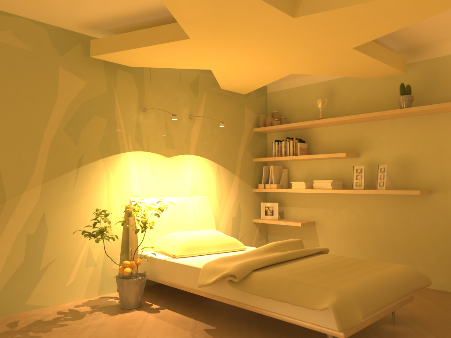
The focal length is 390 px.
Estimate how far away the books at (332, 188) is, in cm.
454.5
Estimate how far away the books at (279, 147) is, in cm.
507.3
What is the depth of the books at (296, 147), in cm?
487.1
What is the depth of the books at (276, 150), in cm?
504.7
